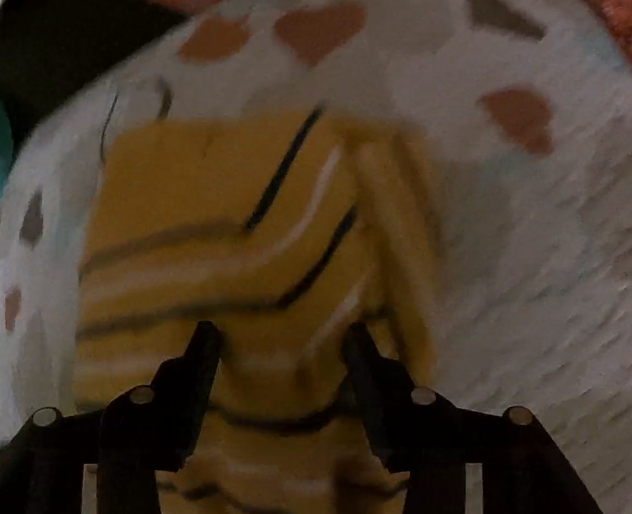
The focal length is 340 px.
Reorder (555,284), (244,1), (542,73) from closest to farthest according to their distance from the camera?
(555,284), (542,73), (244,1)

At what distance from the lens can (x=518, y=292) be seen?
0.575 feet

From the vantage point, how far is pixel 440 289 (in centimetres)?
18.9

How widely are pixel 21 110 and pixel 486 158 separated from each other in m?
0.667

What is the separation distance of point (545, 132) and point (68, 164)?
487 millimetres

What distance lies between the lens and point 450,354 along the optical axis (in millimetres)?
177

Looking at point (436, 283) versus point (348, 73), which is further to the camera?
point (348, 73)

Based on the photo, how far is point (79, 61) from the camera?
0.346 metres

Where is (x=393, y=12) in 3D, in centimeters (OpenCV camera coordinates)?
(7.8, -22.1, 24.7)

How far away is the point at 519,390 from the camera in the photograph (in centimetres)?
15.9

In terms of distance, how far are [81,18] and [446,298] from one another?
527 mm

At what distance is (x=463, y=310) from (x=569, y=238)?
3.45 inches

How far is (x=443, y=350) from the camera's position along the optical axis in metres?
0.179

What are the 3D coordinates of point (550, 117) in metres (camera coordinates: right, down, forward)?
(0.177, -0.098, 0.191)

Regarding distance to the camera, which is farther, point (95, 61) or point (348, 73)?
point (95, 61)

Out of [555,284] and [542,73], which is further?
[542,73]

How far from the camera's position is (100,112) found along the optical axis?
0.334m

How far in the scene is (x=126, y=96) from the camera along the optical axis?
12.74 inches

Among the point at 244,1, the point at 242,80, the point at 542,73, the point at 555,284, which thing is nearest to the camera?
the point at 555,284

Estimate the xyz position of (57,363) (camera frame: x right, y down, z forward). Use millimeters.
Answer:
(-240, 106, 242)

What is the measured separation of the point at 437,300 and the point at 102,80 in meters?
0.502

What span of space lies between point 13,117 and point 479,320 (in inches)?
28.09

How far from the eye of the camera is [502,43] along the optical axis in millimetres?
213
